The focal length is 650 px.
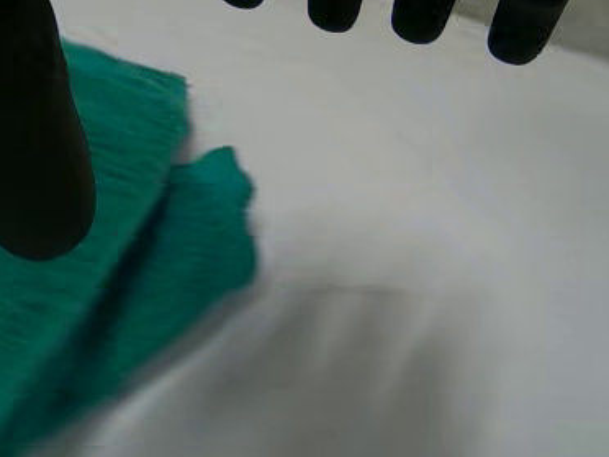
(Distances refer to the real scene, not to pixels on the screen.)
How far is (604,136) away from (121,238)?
1.221 feet

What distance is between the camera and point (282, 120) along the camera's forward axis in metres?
0.39

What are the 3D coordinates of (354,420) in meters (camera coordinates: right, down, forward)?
(0.016, 0.063, 0.212)

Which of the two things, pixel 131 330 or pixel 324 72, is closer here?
pixel 131 330

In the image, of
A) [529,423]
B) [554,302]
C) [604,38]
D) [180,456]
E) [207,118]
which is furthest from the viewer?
[604,38]

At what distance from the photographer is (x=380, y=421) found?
214 mm

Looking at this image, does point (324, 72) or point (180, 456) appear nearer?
point (180, 456)

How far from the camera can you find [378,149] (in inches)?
14.97

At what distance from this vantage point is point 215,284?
9.83 inches

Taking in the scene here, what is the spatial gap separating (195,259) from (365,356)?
77 millimetres

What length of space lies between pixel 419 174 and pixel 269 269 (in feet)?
0.44

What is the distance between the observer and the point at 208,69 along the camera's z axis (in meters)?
0.42

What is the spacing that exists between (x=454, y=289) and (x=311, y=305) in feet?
0.23

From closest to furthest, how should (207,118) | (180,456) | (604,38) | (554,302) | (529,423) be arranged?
(180,456)
(529,423)
(554,302)
(207,118)
(604,38)

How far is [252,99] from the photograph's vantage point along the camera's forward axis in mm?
401

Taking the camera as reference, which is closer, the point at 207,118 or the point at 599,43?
the point at 207,118

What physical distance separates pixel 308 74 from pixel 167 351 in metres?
0.28

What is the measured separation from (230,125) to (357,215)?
0.320 feet

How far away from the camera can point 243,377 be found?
215 millimetres

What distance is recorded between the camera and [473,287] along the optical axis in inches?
11.40

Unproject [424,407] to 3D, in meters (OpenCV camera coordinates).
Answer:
(0.041, 0.061, 0.225)

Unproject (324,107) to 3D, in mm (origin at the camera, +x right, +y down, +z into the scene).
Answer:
(12, -76, 415)

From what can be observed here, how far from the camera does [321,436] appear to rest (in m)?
0.20
